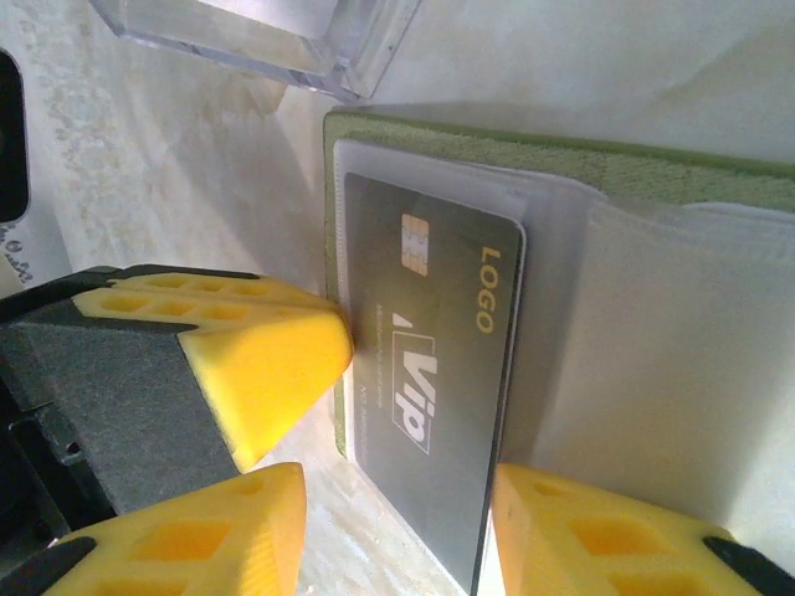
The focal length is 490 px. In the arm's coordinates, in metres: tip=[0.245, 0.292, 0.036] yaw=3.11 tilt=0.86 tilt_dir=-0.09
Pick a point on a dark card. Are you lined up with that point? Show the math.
Dark card: at (435, 360)
Going straight down, the gripper lands at: (457, 452)
Offset right in the image ≈ -0.007 m
Offset up in the image ≈ 0.019 m
Image right, in the arm's axes = (cos(yaw), sin(yaw)) = (cos(3.11), sin(3.11)) = (-1.000, 0.032)
Image up, in the arm's axes = (-sin(yaw), cos(yaw)) = (-0.032, -1.000)
Move = offset right × image right + offset up × image up = -0.007 × (-1.000, 0.032) + 0.019 × (-0.032, -1.000) = (0.006, -0.019) m
Goal = tip + move = (0.245, 0.292) + (0.006, -0.019) = (0.251, 0.273) m
Distance to move = √(0.006² + (-0.019)²) = 0.01992 m
Lined up (within 0.02 m)? 0.01992 < 0.02, so yes
